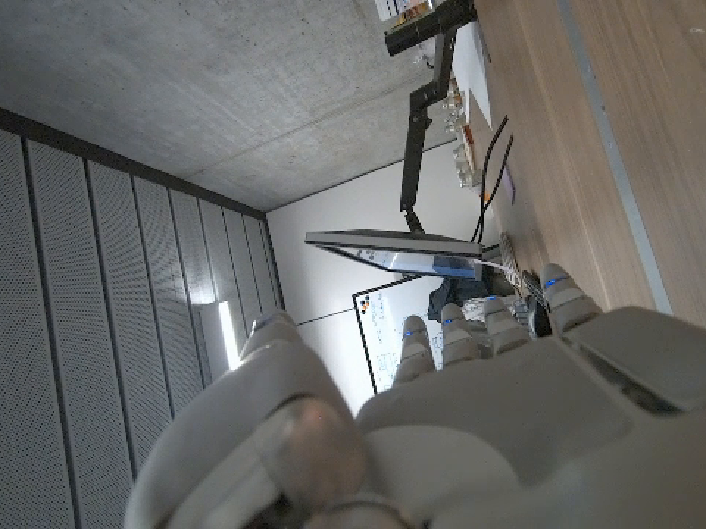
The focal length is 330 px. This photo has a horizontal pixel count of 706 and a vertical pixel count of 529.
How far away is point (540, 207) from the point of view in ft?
1.557

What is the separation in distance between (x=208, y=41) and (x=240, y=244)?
1.253 metres

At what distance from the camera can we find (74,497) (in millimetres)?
1160

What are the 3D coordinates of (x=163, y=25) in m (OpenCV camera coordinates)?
(-0.592, -0.700, 1.168)

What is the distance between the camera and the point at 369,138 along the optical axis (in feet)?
6.650

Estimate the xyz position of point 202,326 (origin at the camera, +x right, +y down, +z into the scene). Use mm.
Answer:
(-781, 309, 1831)

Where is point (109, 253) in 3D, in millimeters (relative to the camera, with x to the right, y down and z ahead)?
(-1013, -38, 1531)

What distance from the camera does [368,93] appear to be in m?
1.653

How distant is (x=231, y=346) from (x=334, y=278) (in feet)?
2.847

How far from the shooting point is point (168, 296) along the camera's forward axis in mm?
1717

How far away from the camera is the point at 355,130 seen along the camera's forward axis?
6.259ft

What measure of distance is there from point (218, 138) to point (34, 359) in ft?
3.567

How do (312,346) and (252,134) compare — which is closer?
(252,134)

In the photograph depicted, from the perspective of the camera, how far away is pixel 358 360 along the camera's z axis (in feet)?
7.447

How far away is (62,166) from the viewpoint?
1480mm

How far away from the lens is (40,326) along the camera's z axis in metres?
1.238

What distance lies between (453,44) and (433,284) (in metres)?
1.424

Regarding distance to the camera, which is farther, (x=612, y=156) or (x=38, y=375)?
(x=38, y=375)

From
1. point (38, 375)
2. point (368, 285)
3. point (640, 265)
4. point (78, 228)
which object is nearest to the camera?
point (640, 265)

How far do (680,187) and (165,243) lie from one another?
6.505ft

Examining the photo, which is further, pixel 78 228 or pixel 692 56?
pixel 78 228

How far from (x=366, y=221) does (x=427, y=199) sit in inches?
18.18

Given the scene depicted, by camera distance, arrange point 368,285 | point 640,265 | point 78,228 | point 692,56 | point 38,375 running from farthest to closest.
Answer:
1. point 368,285
2. point 78,228
3. point 38,375
4. point 640,265
5. point 692,56
